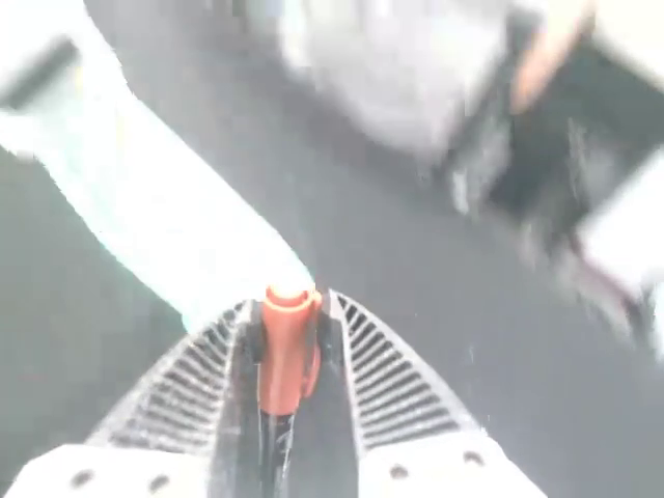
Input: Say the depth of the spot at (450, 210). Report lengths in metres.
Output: Roughly 0.504m
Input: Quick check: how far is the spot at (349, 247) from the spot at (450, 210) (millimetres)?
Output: Roughly 142mm
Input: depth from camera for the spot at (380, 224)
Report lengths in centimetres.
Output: Roughly 45.7cm
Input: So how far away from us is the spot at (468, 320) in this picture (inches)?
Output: Roughly 16.2in
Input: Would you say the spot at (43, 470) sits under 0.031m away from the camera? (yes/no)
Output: No
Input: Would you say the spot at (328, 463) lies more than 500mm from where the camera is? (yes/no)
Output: No
